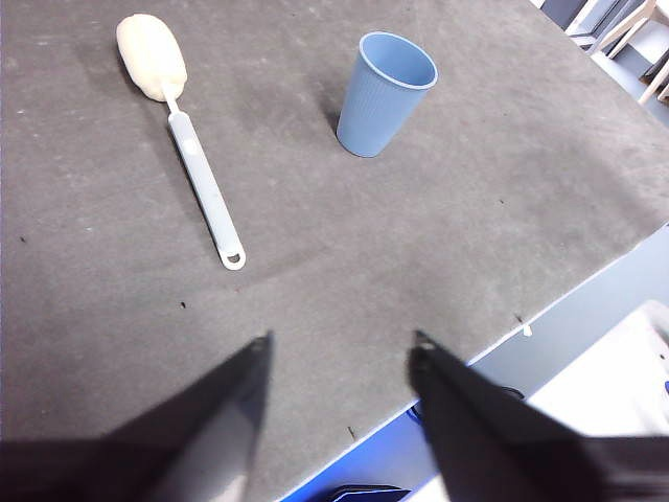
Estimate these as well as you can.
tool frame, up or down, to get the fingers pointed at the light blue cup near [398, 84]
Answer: In the tool frame, the vertical direction toward the light blue cup near [398, 84] is up.
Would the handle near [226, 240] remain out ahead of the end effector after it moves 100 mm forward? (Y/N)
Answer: Y
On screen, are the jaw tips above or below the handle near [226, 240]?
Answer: The jaw tips appear below the handle near [226, 240] in the image.
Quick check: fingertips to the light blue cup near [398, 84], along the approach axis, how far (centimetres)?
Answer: Estimated 35.6 cm.
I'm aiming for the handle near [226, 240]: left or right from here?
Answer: That's left.
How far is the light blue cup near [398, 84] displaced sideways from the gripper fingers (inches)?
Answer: 2.1 in right to line up with the light blue cup near [398, 84].
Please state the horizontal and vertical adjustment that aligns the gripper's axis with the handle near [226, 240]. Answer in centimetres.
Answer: In gripper coordinates, pointing the fingers straight at the handle near [226, 240] calls for a shift of 9.5 cm left and 5.6 cm down.
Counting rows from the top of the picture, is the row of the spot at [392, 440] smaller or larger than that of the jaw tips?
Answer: The row number is larger for the spot at [392, 440].
